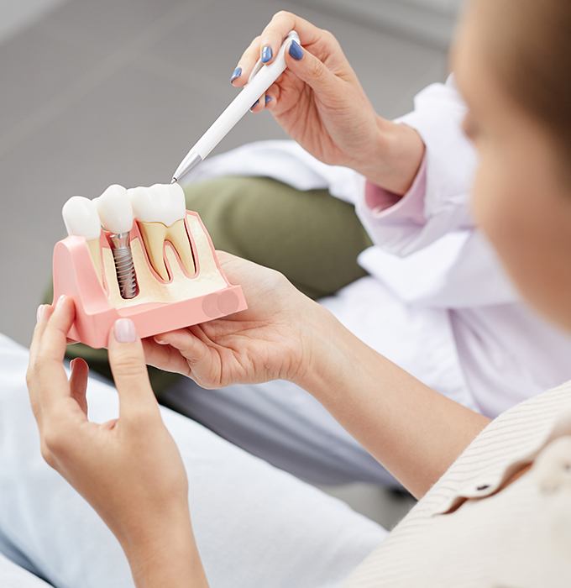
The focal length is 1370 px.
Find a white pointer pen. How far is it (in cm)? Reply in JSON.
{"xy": [236, 109], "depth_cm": 91.9}
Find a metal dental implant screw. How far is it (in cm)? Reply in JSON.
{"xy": [124, 265], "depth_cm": 87.4}
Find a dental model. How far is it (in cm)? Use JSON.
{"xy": [139, 265], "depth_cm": 89.3}
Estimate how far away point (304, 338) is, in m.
0.916
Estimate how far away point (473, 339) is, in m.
1.173
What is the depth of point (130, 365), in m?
0.778
